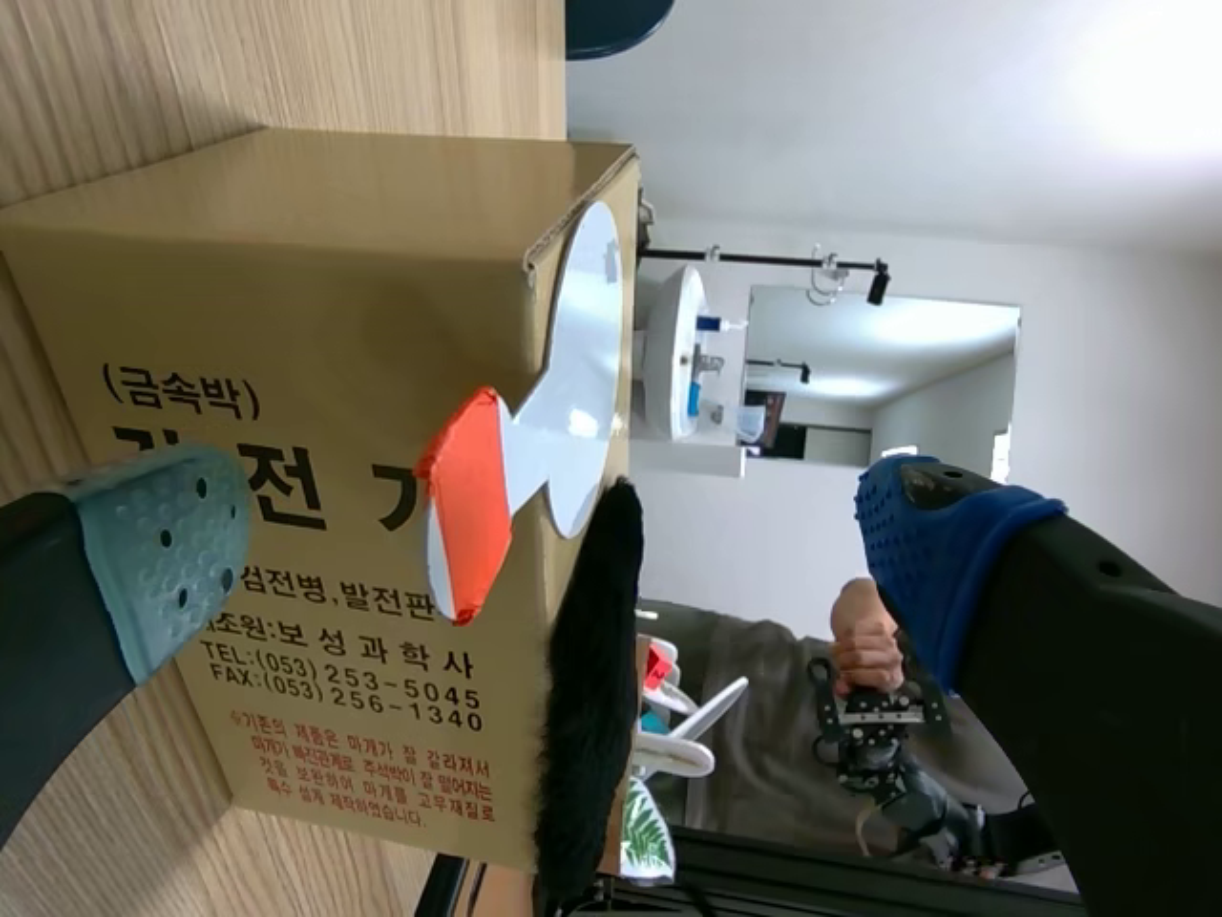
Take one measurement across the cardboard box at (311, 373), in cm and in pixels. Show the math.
Real size ≈ 19.0 cm
Edge pixels: (291, 815), (322, 134)
Size in the image = √((322 - 291)² + (815 - 134)²) = 682 px
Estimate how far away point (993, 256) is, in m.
2.525
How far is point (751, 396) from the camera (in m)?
2.843
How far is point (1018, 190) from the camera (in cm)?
215.2
